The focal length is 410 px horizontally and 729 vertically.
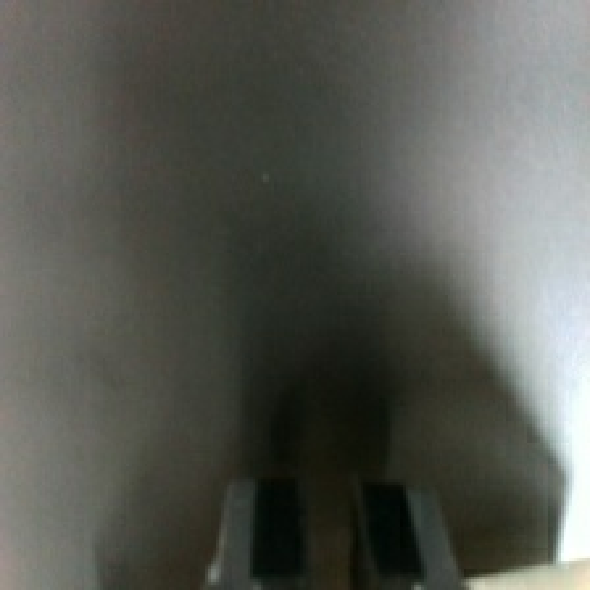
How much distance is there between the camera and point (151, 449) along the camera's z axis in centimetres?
8.4

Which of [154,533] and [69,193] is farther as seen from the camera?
[154,533]

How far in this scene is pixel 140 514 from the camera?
8.9 centimetres

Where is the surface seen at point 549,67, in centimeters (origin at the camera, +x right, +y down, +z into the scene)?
(4.0, -2.0, 6.7)

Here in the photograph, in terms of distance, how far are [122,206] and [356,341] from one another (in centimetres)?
4.4

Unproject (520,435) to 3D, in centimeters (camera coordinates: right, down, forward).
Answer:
(4.7, 1.8, 8.9)

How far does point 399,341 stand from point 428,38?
1.25 inches

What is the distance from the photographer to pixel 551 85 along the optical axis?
0.223 feet

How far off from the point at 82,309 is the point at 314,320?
42 mm

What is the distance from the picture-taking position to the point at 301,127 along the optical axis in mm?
67

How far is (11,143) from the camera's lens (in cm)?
6.5

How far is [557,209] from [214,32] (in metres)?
0.061

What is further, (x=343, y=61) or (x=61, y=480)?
(x=61, y=480)

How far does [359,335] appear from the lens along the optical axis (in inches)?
3.14

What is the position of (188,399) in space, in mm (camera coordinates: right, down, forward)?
(-22, 12, 81)

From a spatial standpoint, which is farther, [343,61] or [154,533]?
[154,533]

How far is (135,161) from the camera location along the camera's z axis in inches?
2.65

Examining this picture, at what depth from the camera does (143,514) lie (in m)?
0.089

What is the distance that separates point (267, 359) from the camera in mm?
80

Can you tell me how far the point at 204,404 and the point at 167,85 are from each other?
0.035m

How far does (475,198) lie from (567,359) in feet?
0.102
